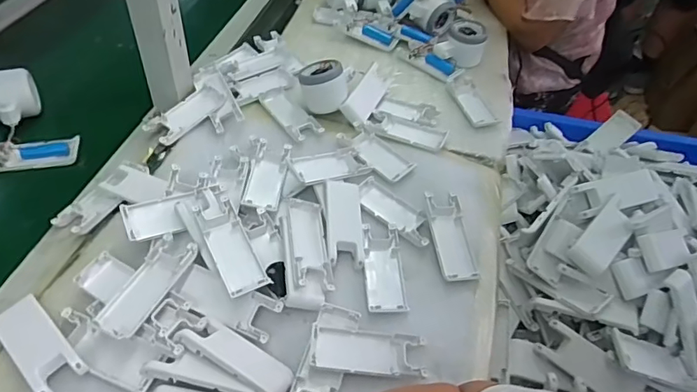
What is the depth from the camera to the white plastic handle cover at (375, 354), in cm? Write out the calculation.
Edge pixels: (311, 358), (423, 368)
True size across the line of sight: about 10.2 cm
Size in the image = sqrt((423 - 311)^2 + (368 - 358)^2) = 112 px
Focal length: about 510 px
Depth = focal length * true size / size in the image = 510 * 10.2 / 112 = 46.4 cm
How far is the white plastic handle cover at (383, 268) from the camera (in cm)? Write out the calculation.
Edge pixels: (368, 224), (378, 313)
True size across the line of sight: about 9.3 cm
Size in the image = sqrt((378 - 368)^2 + (313 - 224)^2) = 90 px
Depth = focal length * true size / size in the image = 510 * 9.3 / 90 = 52.7 cm
